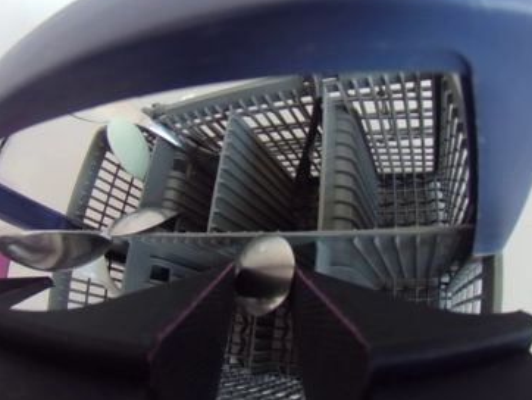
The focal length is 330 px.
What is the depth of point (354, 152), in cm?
15.0
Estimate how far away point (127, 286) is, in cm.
15.8
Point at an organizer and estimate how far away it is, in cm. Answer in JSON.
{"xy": [343, 147], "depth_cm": 14.5}
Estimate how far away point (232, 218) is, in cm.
16.4
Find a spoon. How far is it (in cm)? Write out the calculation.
Location: (268, 290)
Endpoints: (265, 237), (265, 313)
Size in the image = 313 - 237 = 76 px
Physical size ~ 2.5 cm
Depth = focal length * physical size / size in the image = 330 * 2.5 / 76 = 10.9 cm
